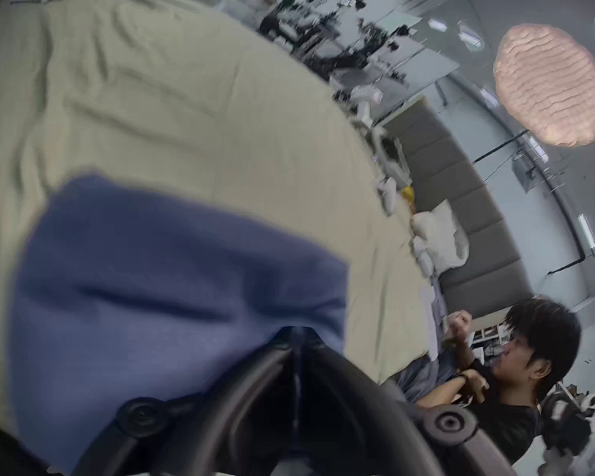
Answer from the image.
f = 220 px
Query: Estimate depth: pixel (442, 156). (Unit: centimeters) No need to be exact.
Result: 82 cm
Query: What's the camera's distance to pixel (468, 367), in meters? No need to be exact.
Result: 0.46 m
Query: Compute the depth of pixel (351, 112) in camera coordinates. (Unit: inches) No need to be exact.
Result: 33 in
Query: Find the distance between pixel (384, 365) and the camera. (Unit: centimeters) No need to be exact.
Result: 28 cm
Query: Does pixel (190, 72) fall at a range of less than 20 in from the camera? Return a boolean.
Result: true
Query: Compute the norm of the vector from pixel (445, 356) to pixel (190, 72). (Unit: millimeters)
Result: 905 mm
